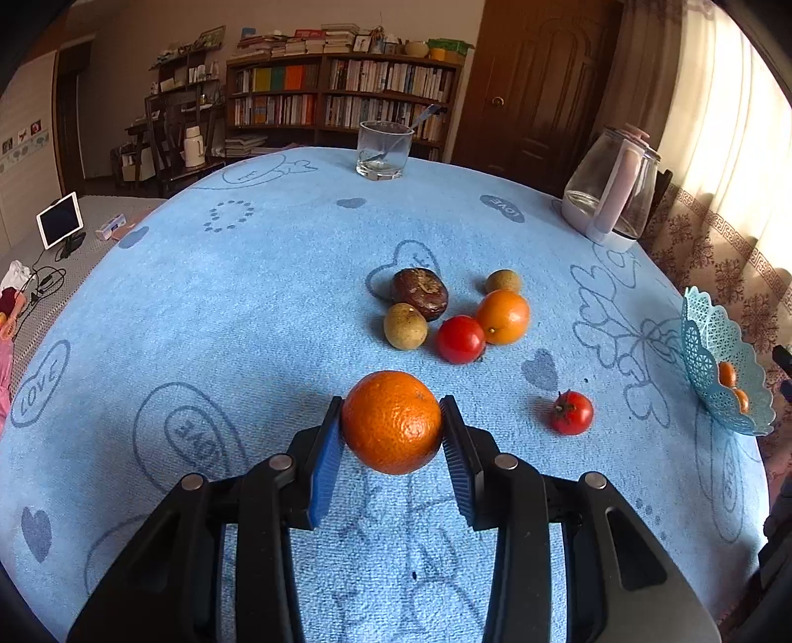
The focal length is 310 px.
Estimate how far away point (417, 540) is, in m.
0.109
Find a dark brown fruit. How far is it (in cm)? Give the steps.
Pixel: (416, 287)
Edges: (394, 275), (447, 306)
Span in the image = √((447 − 394)² + (306 − 275)²) = 61 px
Actual span ≈ 4.1 cm
Depth = focal length × actual span / span in the image = 310 × 4.1 / 61 = 20.8 cm
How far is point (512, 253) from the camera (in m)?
0.289
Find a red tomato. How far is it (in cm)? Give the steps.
Pixel: (460, 336)
Edges: (436, 344), (484, 334)
Span in the image = √((484 − 436)² + (344 − 334)²) = 49 px
Actual span ≈ 2.9 cm
Depth = focal length × actual span / span in the image = 310 × 2.9 / 49 = 18.3 cm
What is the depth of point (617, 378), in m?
0.193
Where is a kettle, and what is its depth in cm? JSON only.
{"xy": [193, 153], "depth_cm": 128.7}
